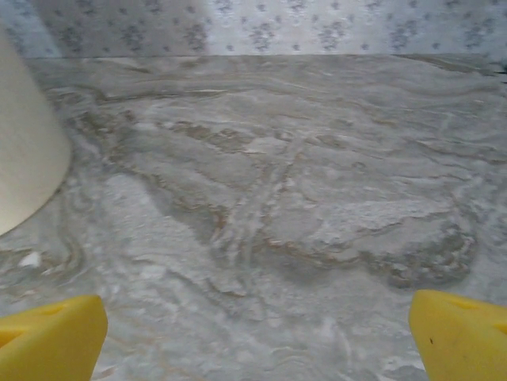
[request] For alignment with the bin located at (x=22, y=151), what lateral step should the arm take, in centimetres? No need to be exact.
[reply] 24 cm to the left
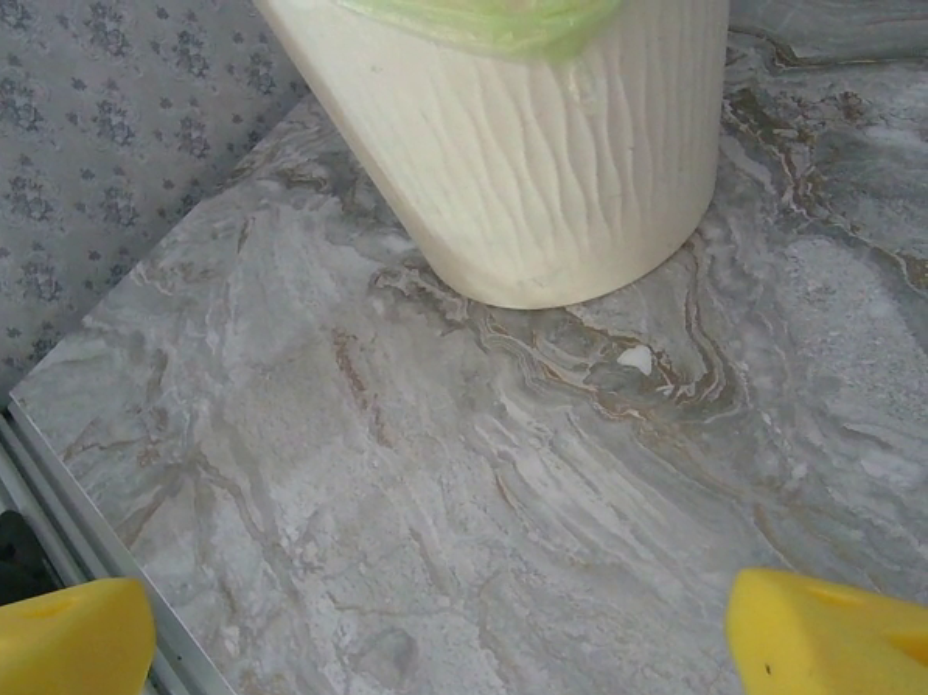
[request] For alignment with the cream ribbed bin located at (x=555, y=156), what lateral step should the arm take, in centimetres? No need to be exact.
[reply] 6 cm to the right
